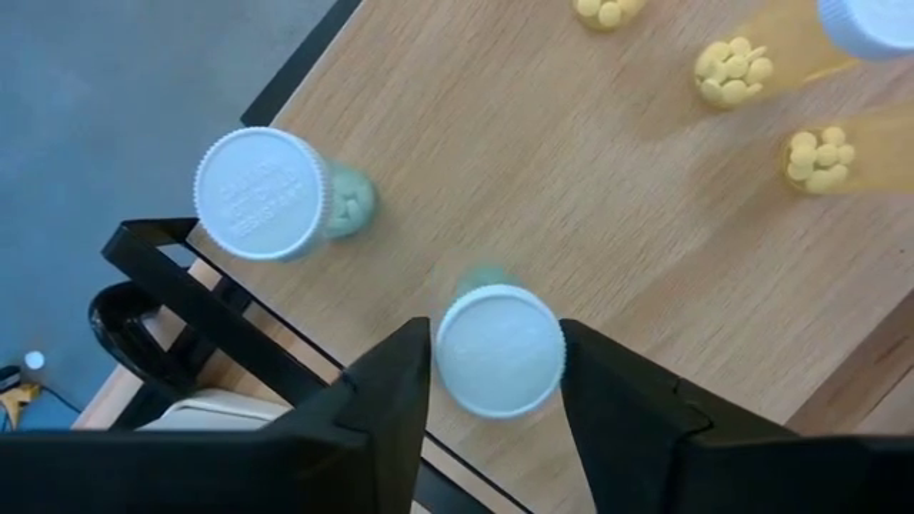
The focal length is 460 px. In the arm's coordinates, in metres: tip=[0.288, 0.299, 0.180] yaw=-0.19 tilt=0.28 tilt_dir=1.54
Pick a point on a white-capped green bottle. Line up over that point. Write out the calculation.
White-capped green bottle: at (500, 347)
Where the gripper would land: (502, 341)
Error right in the image ≈ -0.002 m
Error up in the image ≈ 0.004 m
Image right, in the arm's axes = (cos(yaw), sin(yaw)) = (cos(-0.19), sin(-0.19)) = (0.982, -0.189)
Image up, in the arm's axes = (-sin(yaw), cos(yaw)) = (0.189, 0.982)
Move = error right * image right + error up * image up = -0.002 * (0.982, -0.189) + 0.004 * (0.189, 0.982) = (-0.001, 0.004) m
New position = tip + move = (0.288, 0.299) + (-0.001, 0.004) = (0.287, 0.303) m
Length of the move = sqrt((-0.001)^2 + 0.004^2) = 0.004 m
Lined up before moving (within 0.02 m)? 0.004 < 0.02, so yes
